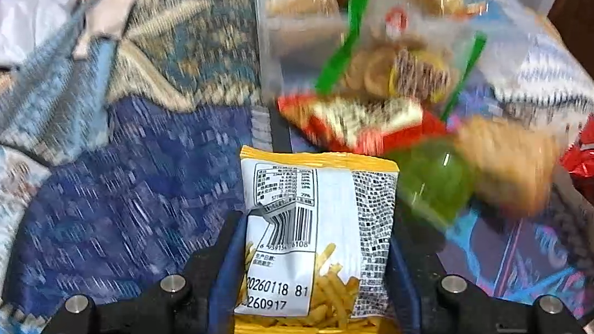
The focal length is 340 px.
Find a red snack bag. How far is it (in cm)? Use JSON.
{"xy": [340, 124], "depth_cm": 21.0}
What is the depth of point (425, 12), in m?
0.274
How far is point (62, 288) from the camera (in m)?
0.147
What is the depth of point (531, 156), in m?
0.172
